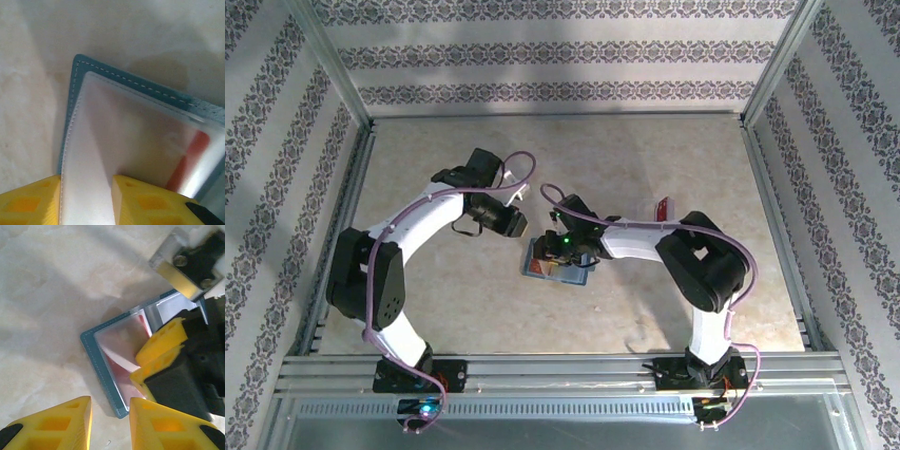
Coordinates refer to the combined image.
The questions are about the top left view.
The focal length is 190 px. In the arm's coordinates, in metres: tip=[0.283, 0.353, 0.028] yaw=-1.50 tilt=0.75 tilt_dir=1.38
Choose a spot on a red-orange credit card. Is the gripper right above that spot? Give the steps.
Red-orange credit card: pixel (190, 157)
Where the gripper would land: (101, 175)
Offset right in the image ≈ 0.040 m
Offset up in the image ≈ 0.024 m
Image right, in the arm's axes = (cos(yaw), sin(yaw)) = (cos(-1.50), sin(-1.50)) = (0.071, -0.997)
Image up, in the arm's axes = (-sin(yaw), cos(yaw)) = (0.997, 0.071)
Move = offset right * image right + offset up * image up = 0.040 * (0.071, -0.997) + 0.024 * (0.997, 0.071) = (0.027, -0.038) m
Target = tip + move = (0.283, 0.353) + (0.027, -0.038) = (0.310, 0.315) m
Length of the move = sqrt(0.027^2 + (-0.038)^2) = 0.047 m
Lined up (within 0.02 m)? 0.047 >= 0.02, so no
